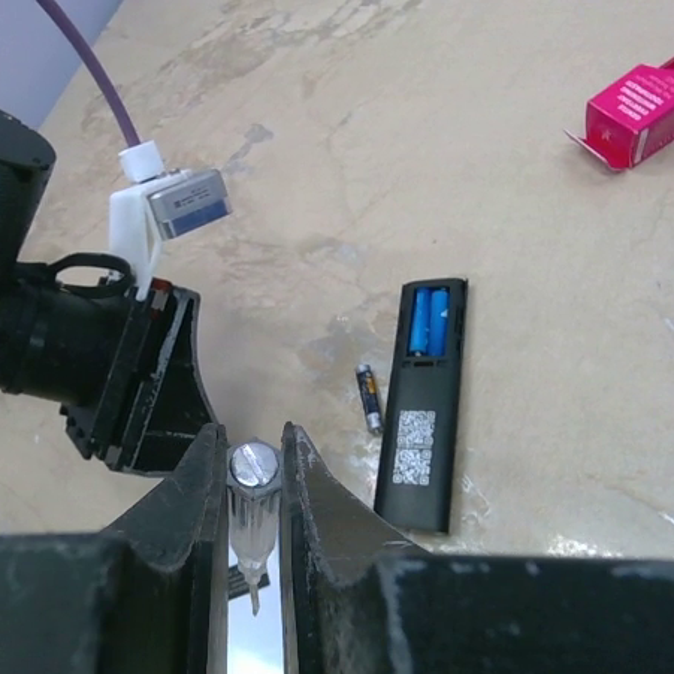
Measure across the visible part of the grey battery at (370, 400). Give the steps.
Real span ~ 4.3 cm
Edges: (363, 365), (377, 434)
Apparent span = sqrt((377 - 363)**2 + (434 - 365)**2) = 70 px
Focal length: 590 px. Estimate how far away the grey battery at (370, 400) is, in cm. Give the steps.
Distance from the camera = focal length * real span / apparent span = 590 * 4.3 / 70 = 36.2 cm
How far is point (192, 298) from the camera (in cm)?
29.5
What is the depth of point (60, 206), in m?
0.610
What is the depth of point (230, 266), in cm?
45.3
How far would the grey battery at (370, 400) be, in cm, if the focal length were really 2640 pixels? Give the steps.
Distance from the camera = focal length * real span / apparent span = 2640 * 4.3 / 70 = 162.2 cm
